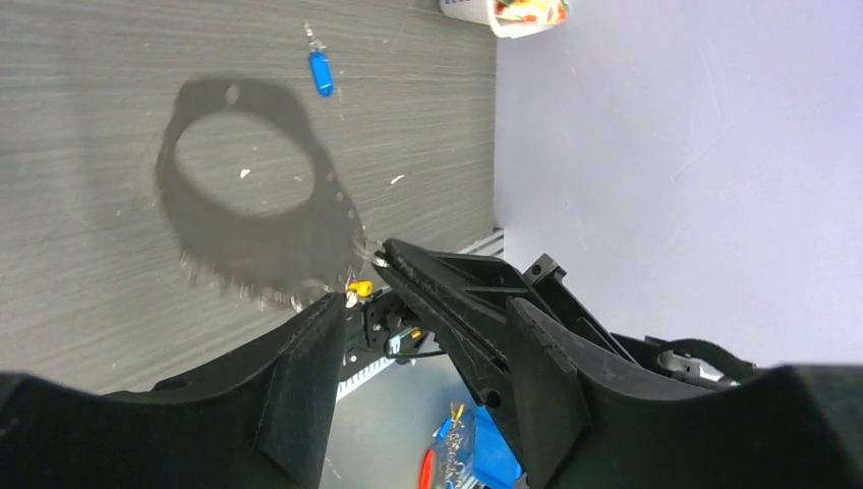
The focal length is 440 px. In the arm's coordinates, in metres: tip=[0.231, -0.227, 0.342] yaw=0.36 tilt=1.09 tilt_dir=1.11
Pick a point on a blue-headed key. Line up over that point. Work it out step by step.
Blue-headed key: pixel (321, 73)
Going straight down, the gripper lands at: (80, 215)
Offset right in the picture ≈ 0.238 m
Offset up in the picture ≈ 0.130 m
Picture right, in the arm's axes = (cos(yaw), sin(yaw)) = (cos(0.36), sin(0.36)) = (0.936, 0.352)
Picture up, in the arm's axes = (-sin(yaw), cos(yaw)) = (-0.352, 0.936)
Move = offset right × picture right + offset up × picture up = 0.238 × (0.936, 0.352) + 0.130 × (-0.352, 0.936) = (0.177, 0.205) m
Target = tip + move = (0.231, -0.227) + (0.177, 0.205) = (0.408, -0.022) m
Distance to move = √(0.177² + 0.205²) = 0.271 m
Already lined up (within 0.02 m)? 0.271 ≥ 0.02, so no
